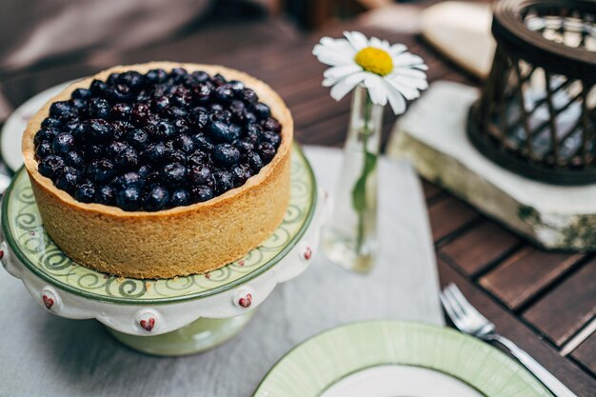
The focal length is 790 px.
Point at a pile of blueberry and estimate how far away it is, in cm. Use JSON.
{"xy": [156, 140], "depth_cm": 57.7}
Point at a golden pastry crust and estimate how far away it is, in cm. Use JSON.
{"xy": [171, 226], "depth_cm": 55.4}
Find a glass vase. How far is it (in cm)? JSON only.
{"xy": [356, 190], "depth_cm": 68.9}
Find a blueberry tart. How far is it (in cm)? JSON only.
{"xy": [160, 168], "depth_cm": 56.0}
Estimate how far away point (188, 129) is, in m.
0.590
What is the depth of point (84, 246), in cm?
56.3
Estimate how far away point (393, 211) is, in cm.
78.5
